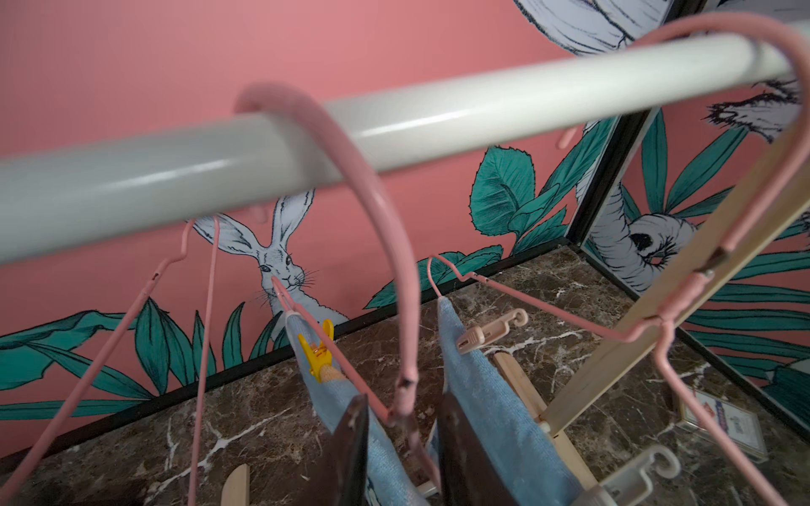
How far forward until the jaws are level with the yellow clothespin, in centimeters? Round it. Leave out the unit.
11
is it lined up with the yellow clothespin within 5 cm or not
No.
